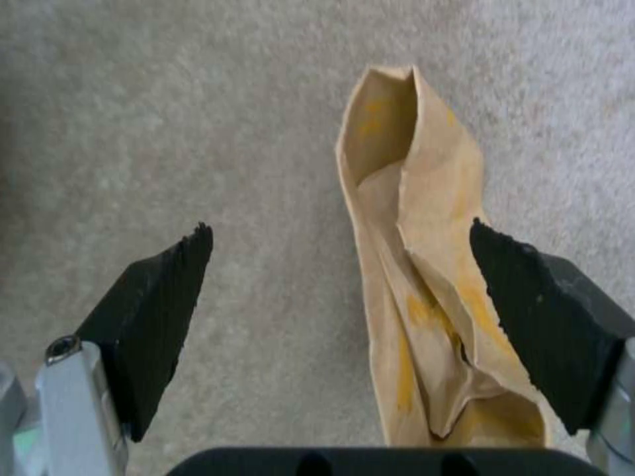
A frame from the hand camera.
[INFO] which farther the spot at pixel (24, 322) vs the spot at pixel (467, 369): The spot at pixel (24, 322).
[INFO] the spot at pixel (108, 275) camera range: 24 cm.
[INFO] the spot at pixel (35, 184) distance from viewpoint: 26 cm.
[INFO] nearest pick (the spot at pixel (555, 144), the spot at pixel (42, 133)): The spot at pixel (555, 144).
